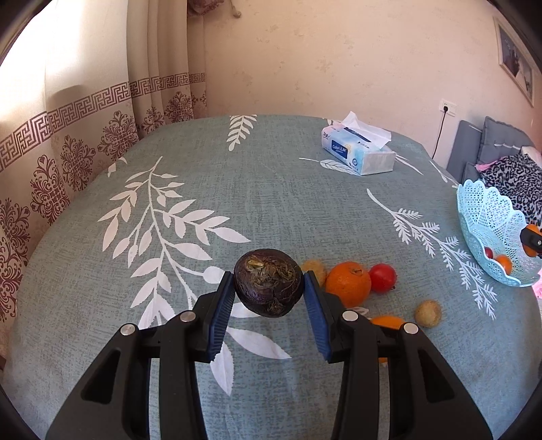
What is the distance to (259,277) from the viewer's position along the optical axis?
107mm

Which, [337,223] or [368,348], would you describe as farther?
[337,223]

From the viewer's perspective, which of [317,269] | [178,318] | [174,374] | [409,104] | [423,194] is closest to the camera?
[174,374]

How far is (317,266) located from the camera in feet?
0.54

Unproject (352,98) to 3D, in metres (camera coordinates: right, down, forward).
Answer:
(0.461, -0.684, 0.927)

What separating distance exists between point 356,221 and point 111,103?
56.7cm

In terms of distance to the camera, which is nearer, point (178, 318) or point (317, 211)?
point (178, 318)

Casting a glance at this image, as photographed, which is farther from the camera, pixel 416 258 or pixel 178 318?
pixel 416 258

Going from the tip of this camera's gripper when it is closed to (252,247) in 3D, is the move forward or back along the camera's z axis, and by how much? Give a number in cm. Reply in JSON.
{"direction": "forward", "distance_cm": 7.7}

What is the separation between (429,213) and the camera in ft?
0.83

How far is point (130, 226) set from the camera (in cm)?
21.8

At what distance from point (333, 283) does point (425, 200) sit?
265mm

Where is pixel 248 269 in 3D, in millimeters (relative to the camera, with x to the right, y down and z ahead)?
(-11, 25, 111)

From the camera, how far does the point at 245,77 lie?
2.869ft

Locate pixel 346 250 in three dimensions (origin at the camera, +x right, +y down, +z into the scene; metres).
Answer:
(0.081, 0.028, 0.205)

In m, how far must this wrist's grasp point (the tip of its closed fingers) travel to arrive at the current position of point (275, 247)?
0.08

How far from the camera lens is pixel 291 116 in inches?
18.22

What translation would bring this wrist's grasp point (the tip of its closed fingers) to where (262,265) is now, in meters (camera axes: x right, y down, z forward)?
(-0.003, -0.012, -0.020)

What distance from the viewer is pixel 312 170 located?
0.32 metres

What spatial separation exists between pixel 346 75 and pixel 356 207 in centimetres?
100.8

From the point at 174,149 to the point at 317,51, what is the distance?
935mm

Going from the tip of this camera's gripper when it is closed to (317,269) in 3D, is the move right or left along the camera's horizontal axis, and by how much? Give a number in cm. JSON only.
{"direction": "right", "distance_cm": 4.0}

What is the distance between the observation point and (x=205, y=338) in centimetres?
6.8

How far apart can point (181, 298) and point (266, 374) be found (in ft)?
0.31

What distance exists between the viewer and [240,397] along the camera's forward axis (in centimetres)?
10.4

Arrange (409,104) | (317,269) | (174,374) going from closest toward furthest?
(174,374) < (317,269) < (409,104)

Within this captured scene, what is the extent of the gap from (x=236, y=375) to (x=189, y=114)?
2.634 feet
